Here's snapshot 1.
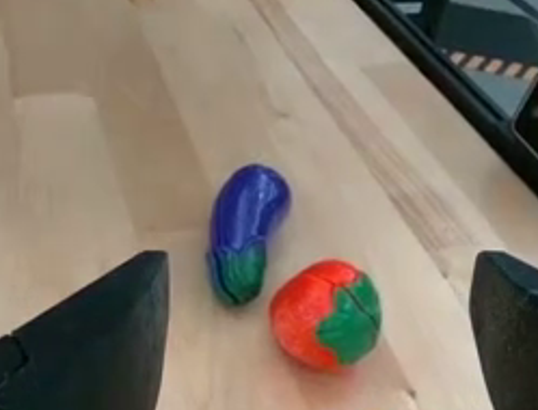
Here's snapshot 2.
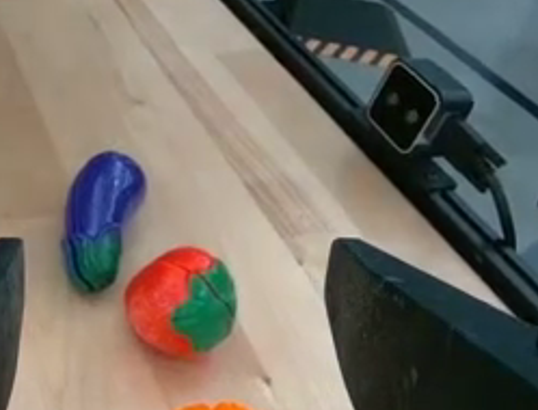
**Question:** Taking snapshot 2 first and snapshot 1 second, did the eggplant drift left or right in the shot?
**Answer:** right

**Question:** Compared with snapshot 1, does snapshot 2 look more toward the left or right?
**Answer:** right

